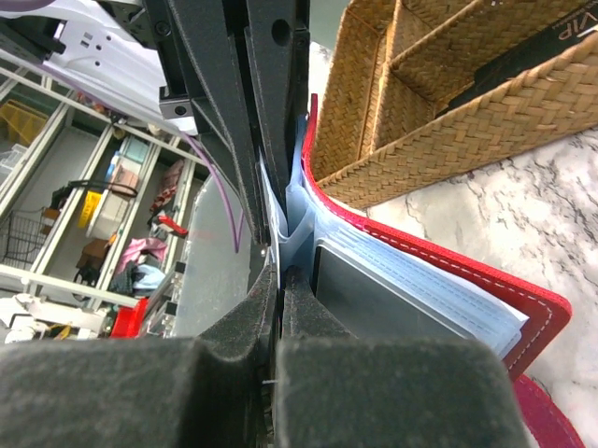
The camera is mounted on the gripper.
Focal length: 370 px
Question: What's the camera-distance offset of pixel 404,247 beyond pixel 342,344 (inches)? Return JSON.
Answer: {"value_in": 2.9}

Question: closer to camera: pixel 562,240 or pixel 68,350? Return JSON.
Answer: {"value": "pixel 68,350"}

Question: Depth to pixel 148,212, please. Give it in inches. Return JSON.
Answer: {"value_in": 107.7}

